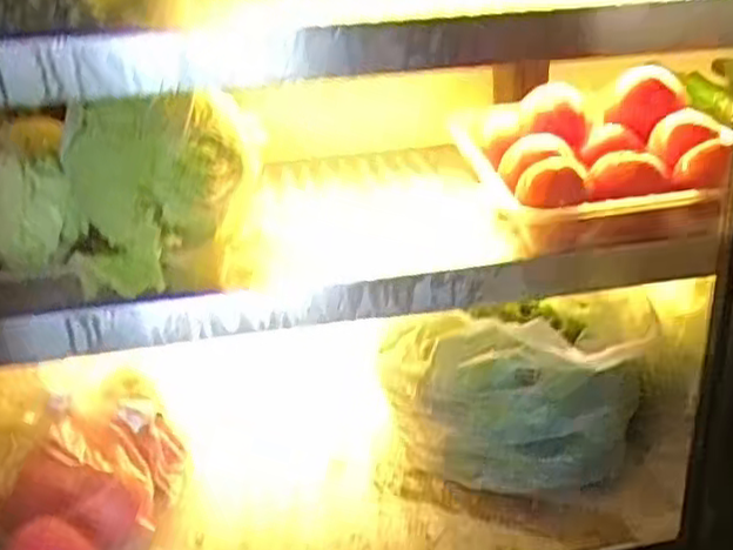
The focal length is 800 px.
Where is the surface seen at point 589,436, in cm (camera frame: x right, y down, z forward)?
(18.1, 13.1, 64.6)

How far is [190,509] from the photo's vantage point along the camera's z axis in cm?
66.8

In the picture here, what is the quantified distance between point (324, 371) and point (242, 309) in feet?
0.789

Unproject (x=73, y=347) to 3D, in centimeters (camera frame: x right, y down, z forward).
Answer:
(-22.3, 5.5, 62.3)

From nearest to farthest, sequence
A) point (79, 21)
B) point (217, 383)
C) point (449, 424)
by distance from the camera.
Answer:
1. point (79, 21)
2. point (449, 424)
3. point (217, 383)

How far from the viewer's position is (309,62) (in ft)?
2.009

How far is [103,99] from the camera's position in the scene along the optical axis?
0.552 m

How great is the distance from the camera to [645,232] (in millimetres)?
621

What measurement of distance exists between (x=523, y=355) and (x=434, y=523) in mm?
153

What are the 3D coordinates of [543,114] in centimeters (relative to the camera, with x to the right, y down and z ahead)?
(16.1, -14.6, 72.4)

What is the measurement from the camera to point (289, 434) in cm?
89.5

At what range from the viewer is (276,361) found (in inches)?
33.01

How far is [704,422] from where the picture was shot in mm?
529

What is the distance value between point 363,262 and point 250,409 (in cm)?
30.6

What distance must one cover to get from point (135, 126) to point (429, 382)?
30.6cm

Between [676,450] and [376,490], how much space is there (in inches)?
9.90

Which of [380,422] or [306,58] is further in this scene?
[380,422]

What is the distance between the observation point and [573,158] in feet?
2.166

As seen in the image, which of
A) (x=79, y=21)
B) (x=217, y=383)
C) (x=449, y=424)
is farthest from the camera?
(x=217, y=383)

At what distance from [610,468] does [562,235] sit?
0.194 metres

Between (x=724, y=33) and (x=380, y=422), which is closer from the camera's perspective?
(x=724, y=33)

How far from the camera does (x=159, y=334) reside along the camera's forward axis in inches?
24.64

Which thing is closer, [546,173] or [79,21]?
[79,21]
